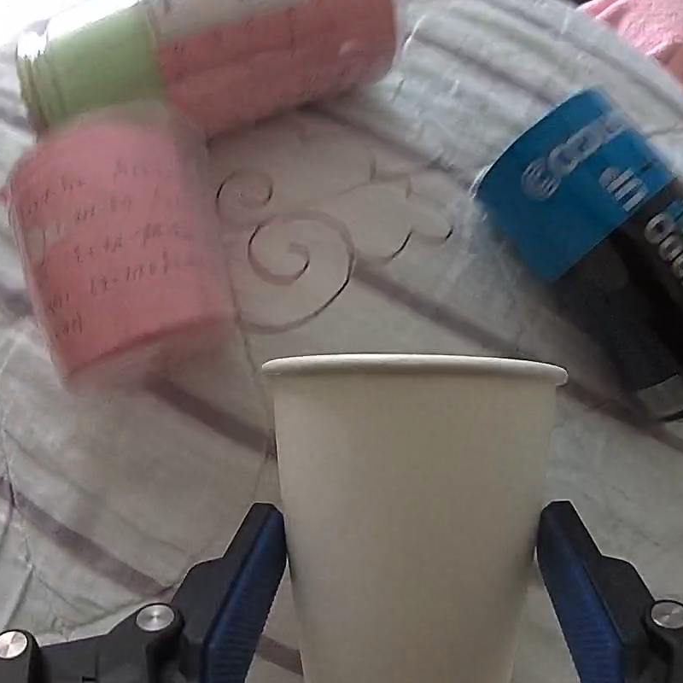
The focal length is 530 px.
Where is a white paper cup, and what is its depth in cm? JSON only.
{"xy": [411, 464], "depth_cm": 9.3}
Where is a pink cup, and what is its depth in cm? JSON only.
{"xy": [113, 218], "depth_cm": 11.6}
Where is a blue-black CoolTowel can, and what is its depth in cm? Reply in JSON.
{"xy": [582, 195], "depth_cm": 15.0}
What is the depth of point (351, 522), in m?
0.10
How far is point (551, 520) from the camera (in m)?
0.11
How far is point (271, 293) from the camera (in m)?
0.17
